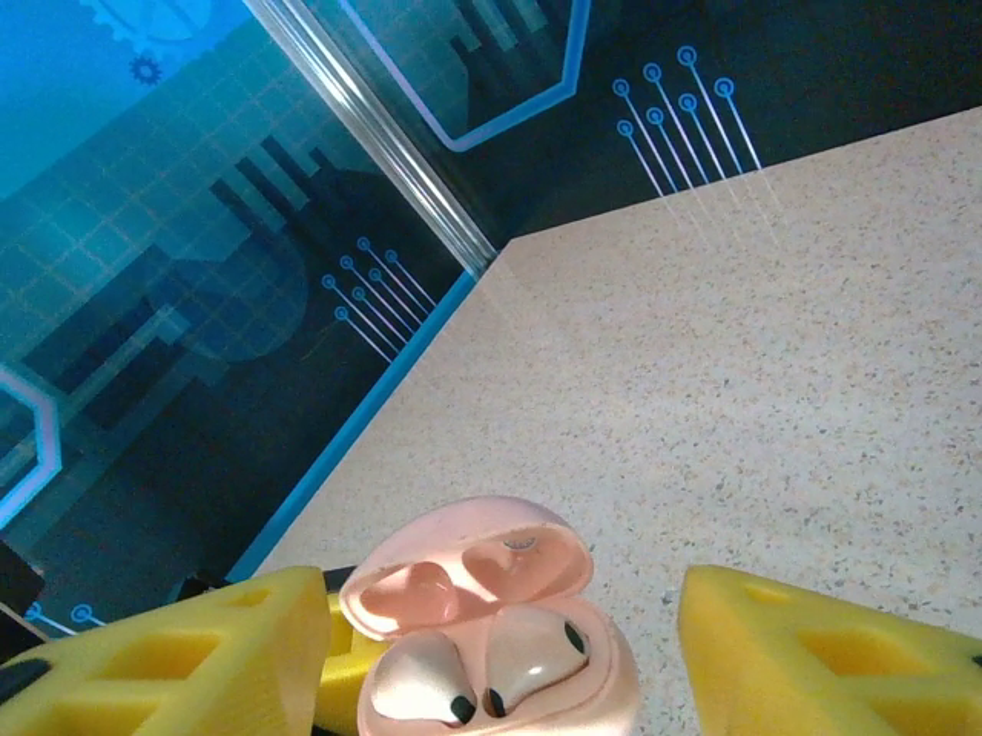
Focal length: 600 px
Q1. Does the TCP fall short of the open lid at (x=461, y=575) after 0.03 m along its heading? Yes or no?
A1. No

